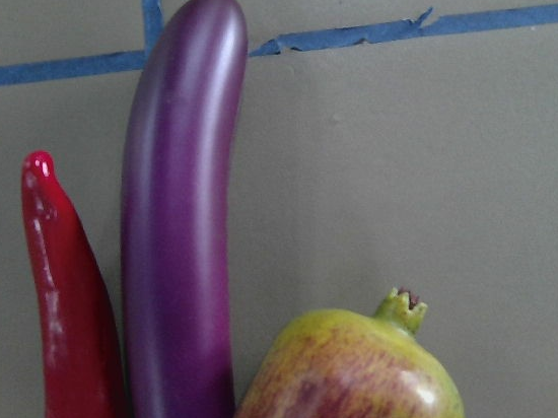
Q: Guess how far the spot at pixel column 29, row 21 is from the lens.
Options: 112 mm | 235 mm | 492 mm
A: 235 mm
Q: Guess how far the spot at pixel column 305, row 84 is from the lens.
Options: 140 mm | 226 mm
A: 226 mm
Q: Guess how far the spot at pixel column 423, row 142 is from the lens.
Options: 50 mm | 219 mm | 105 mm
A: 219 mm
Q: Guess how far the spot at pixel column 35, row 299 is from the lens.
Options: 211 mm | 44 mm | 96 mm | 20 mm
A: 211 mm
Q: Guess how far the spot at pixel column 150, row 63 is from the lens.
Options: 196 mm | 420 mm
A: 196 mm
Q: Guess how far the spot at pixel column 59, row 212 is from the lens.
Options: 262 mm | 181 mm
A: 181 mm
